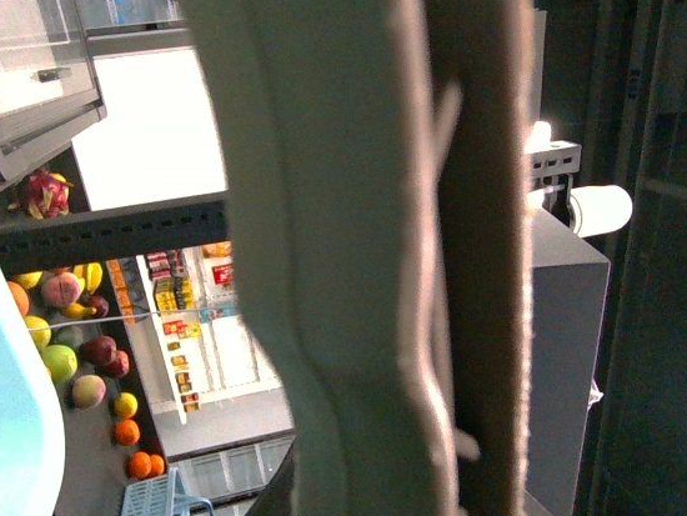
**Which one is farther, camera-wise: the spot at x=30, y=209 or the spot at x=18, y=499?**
the spot at x=30, y=209

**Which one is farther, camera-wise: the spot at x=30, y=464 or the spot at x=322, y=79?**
the spot at x=30, y=464

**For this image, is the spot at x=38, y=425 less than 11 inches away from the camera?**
yep

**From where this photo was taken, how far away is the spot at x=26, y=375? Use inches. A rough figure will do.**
8 inches

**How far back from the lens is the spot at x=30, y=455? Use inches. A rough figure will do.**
8 inches

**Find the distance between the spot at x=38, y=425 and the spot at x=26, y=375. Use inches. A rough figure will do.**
1 inch

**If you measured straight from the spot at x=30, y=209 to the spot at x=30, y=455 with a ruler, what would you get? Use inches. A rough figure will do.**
42 inches

